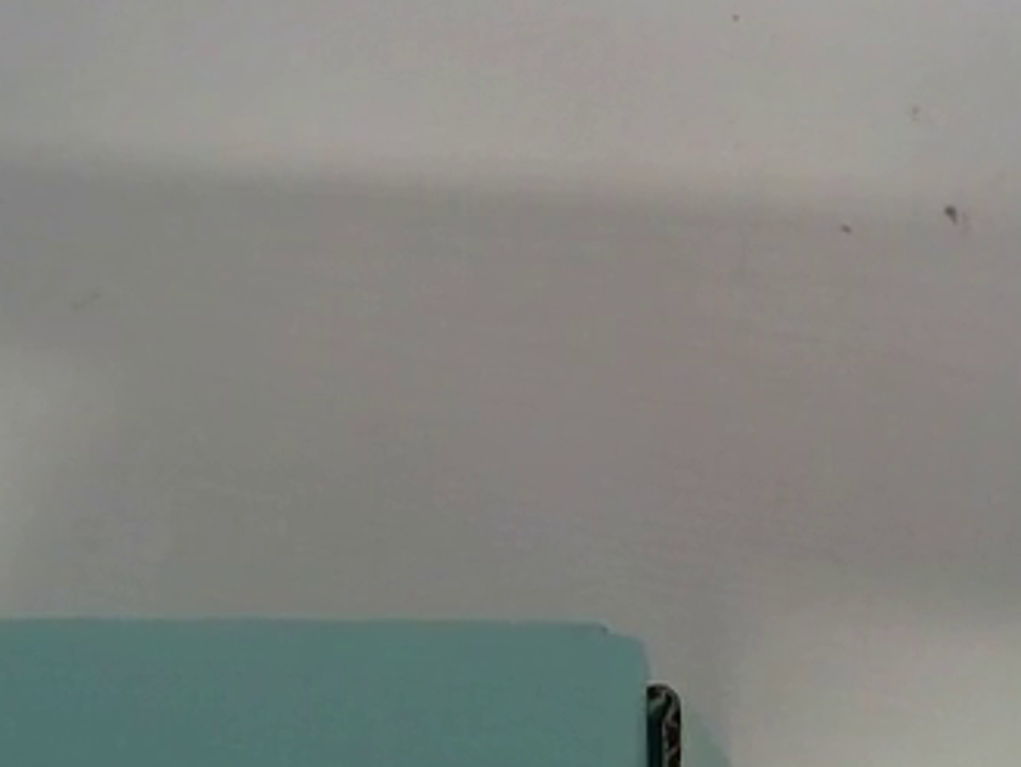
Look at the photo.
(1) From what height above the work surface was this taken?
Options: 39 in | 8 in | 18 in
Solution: 8 in
